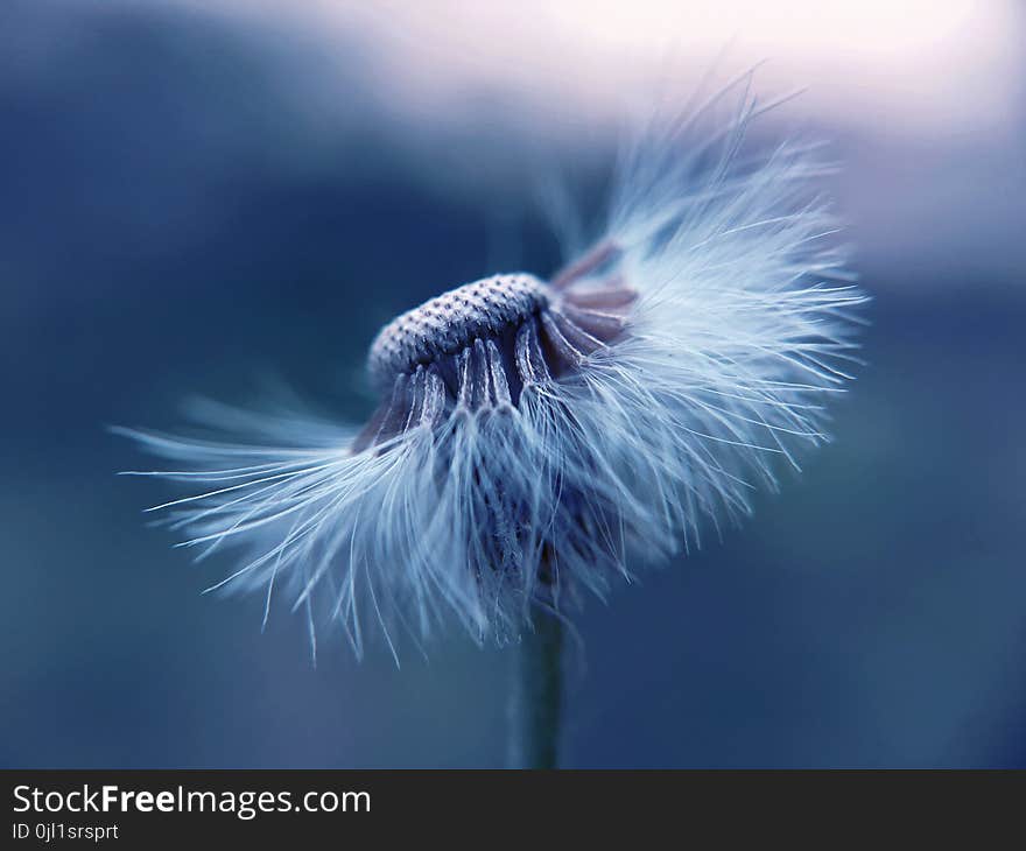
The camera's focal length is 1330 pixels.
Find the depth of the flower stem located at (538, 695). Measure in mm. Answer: approx. 58 mm
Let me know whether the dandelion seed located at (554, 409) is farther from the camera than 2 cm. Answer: yes
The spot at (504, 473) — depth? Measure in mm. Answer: approx. 53 mm
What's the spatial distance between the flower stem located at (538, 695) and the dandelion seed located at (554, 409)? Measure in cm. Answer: approx. 1.3 cm
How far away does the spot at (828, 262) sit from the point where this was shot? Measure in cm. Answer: approx. 5.5 cm
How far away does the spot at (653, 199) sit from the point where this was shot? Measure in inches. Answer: approx. 2.6 in
